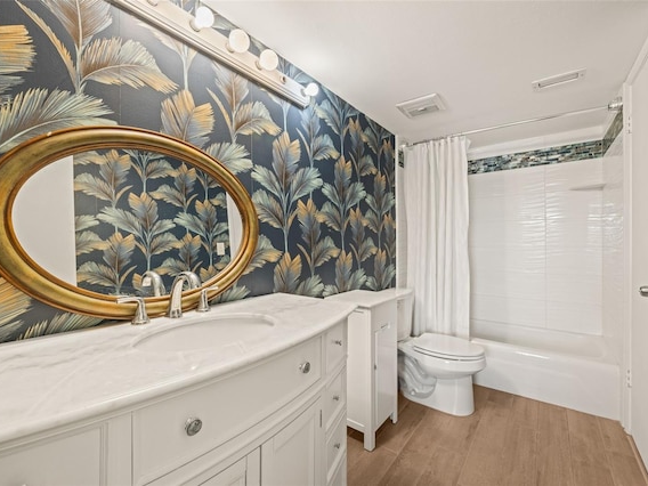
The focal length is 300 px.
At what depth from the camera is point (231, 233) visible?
54.1 inches

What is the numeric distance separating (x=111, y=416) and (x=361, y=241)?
1857 mm

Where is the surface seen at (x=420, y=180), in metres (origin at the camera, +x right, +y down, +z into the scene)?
(0.89, -0.57, 2.69)

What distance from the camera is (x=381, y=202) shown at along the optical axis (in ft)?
8.25

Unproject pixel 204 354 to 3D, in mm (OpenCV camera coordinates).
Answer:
(-294, 275, 739)

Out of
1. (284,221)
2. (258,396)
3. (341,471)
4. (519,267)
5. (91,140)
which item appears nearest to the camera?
(258,396)

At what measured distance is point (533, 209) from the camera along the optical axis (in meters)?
2.81

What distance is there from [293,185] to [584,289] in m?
2.77

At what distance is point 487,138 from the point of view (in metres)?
2.81

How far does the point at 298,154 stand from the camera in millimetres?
1724

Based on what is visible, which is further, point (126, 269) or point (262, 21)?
point (262, 21)

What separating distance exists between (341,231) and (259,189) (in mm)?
741

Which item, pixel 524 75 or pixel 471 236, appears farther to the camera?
pixel 471 236

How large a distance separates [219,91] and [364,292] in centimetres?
148

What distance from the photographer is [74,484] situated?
521mm

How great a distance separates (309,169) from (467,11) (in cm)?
106

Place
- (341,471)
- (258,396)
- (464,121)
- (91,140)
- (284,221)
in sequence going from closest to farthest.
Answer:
1. (258,396)
2. (91,140)
3. (341,471)
4. (284,221)
5. (464,121)

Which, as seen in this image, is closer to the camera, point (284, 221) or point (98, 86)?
point (98, 86)

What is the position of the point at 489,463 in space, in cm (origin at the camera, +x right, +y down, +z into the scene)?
(89, 118, 156)

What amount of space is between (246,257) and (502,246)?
268 cm

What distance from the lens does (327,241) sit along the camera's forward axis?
1.93 meters

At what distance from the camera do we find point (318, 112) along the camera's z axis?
1887 millimetres

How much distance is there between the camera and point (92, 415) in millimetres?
515
